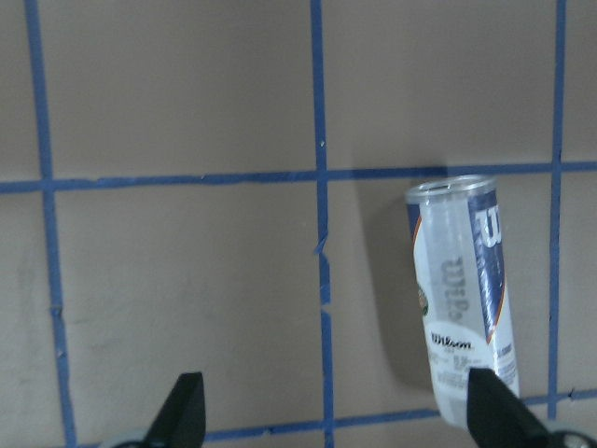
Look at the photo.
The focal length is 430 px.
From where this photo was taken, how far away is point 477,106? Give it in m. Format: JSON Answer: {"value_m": 0.411}
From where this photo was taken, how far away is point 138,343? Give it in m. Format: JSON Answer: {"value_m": 0.391}
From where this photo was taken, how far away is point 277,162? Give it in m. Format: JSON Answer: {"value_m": 0.392}
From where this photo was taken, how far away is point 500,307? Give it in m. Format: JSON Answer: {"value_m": 0.353}
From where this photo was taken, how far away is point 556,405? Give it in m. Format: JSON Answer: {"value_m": 0.455}
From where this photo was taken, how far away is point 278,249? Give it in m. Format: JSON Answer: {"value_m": 0.400}
